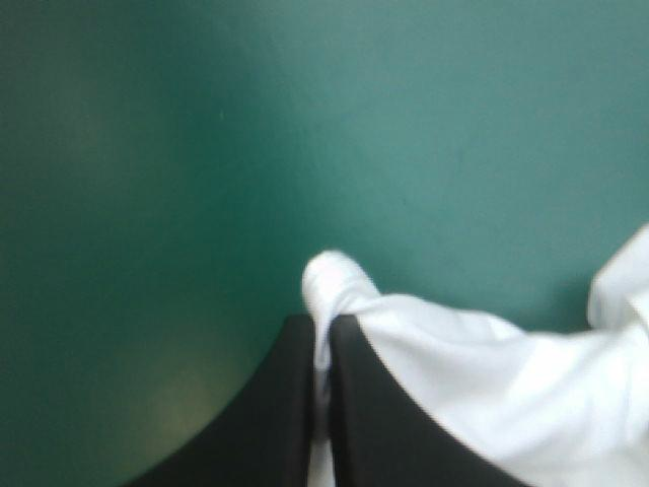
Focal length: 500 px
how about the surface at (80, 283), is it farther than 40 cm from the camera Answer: no
